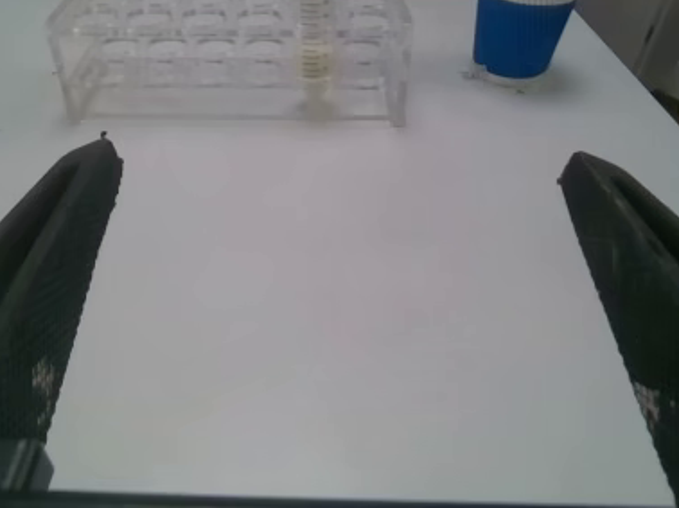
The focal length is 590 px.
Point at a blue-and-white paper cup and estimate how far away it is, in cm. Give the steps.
Location: (514, 8)
Edge pixels: (478, 8), (568, 14)
Apparent size = √((568 - 478)² + (14 - 8)²) = 90 px
Physical size ≈ 6.2 cm
Distance = focal length · physical size / apparent size = 590 · 6.2 / 90 = 40.6 cm
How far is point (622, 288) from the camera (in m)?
0.099
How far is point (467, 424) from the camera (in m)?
0.245
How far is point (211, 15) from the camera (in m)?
0.406
